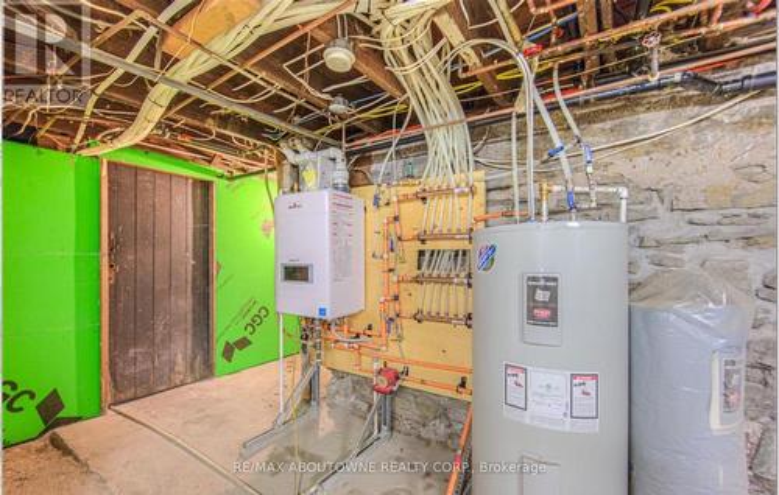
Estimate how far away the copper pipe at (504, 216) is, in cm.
201.4
